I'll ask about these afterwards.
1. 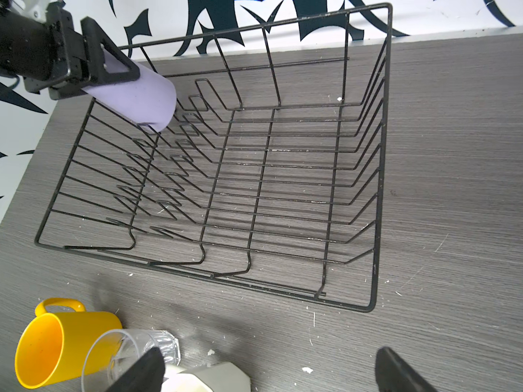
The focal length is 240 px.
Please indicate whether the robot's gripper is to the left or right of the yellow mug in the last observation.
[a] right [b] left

[a]

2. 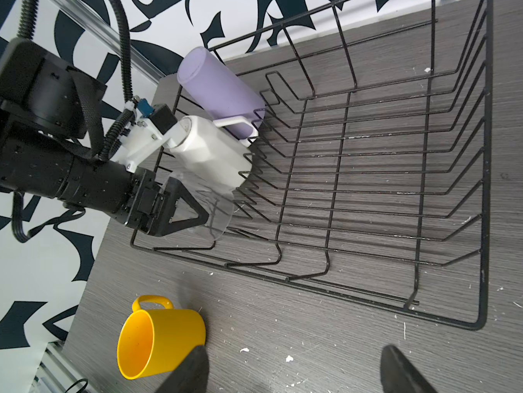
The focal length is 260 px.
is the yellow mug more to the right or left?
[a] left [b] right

[a]

